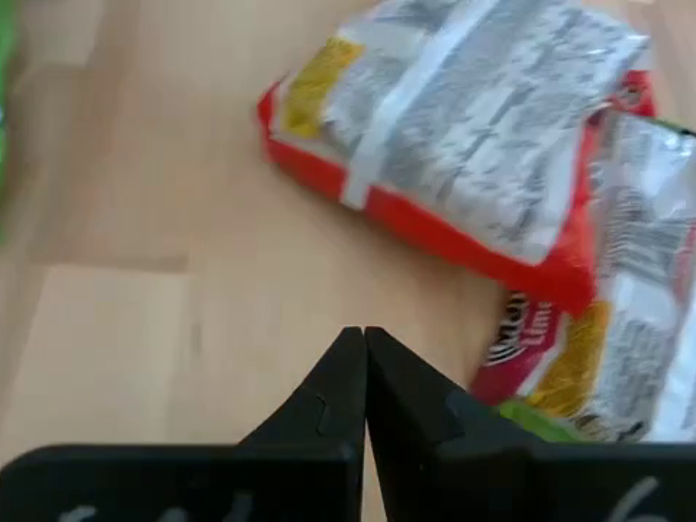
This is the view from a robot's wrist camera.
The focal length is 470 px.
(1) Length of the straight line joining the spot at pixel (x=302, y=312) and the spot at pixel (x=316, y=137), in cm?
Solution: Around 5.6 cm.
(2) Length of the straight line joining the spot at pixel (x=81, y=284) and the spot at pixel (x=180, y=373), in cm?
Solution: Around 4.0 cm.
(3) Length of the straight line joining the spot at pixel (x=292, y=415) and the spot at pixel (x=35, y=25), in cm?
Solution: Around 18.7 cm.
(4) What depth would a depth sensor at the camera report for the spot at pixel (x=292, y=415), in cm?
Solution: Roughly 6.4 cm.
